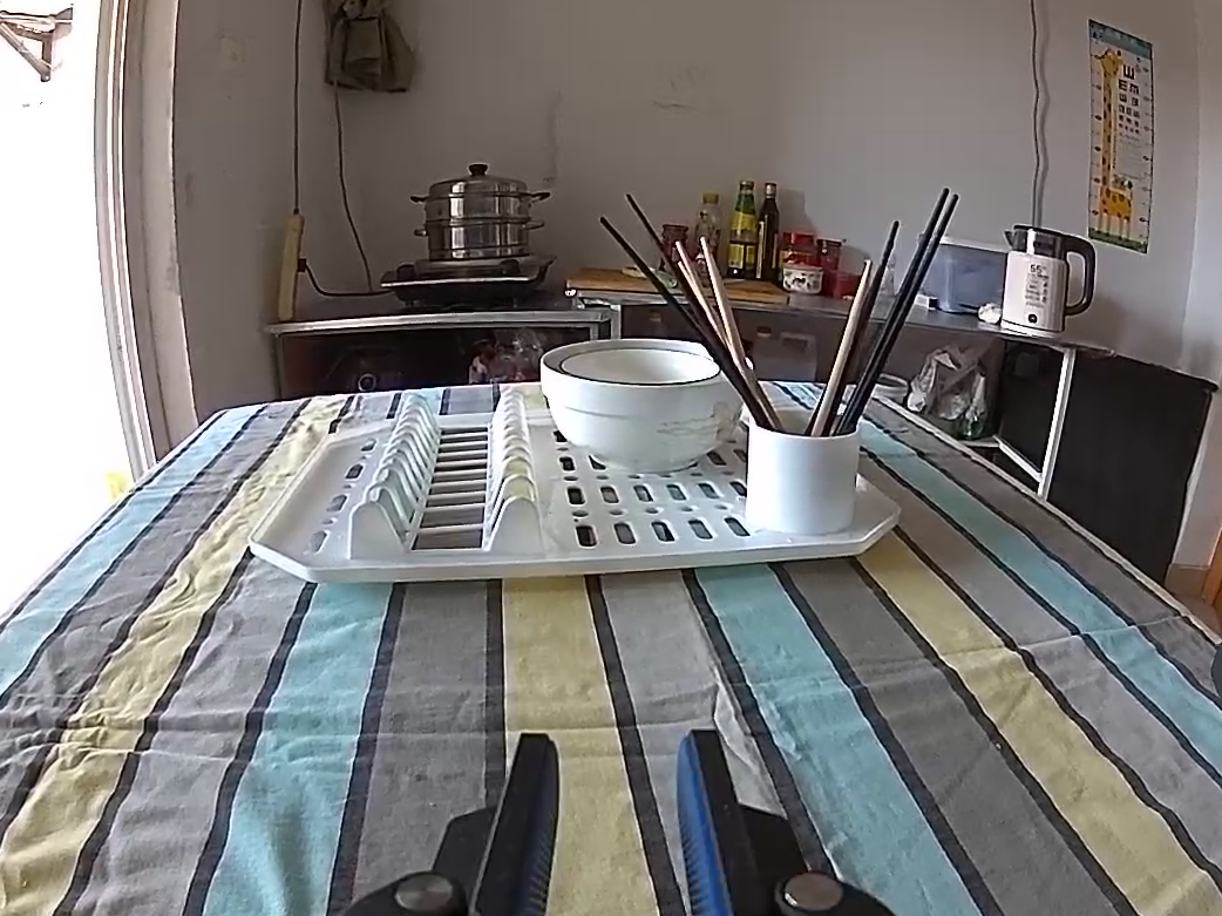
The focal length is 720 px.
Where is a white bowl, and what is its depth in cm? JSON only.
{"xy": [646, 404], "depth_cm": 45.6}
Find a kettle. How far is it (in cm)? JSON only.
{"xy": [1037, 303], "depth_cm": 125.8}
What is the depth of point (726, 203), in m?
1.627
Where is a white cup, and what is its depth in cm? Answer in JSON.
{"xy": [802, 483], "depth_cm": 40.1}
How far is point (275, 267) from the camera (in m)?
1.332
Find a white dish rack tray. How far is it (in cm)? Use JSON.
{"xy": [425, 494], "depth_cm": 47.1}
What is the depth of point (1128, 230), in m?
1.515
